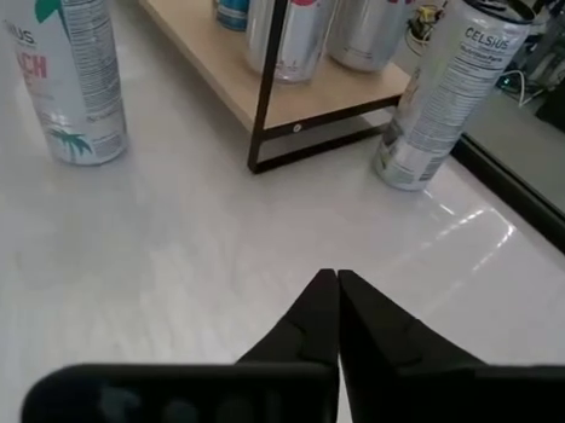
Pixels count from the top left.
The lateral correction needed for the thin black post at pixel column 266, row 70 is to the left.
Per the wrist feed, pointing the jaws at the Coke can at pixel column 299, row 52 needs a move up.
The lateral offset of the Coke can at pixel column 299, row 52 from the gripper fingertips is 0.01 metres left.
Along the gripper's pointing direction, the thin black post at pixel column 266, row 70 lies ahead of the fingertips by 0.19 metres.
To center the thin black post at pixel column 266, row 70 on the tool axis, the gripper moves 0.03 metres left and 0.06 metres up.
